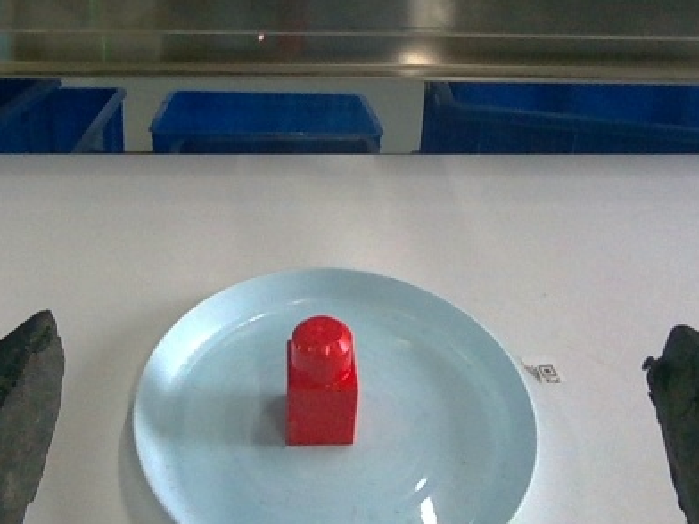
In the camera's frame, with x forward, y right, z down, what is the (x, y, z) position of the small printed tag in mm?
[376, 131, 101]
